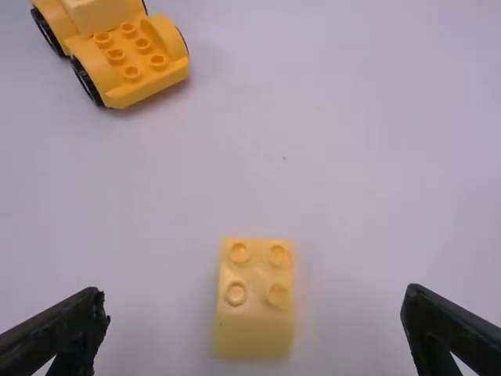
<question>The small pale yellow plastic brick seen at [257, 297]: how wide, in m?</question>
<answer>0.030 m</answer>
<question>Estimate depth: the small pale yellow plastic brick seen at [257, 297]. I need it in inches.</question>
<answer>4.8 in</answer>
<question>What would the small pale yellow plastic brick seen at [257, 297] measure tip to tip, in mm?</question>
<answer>50 mm</answer>
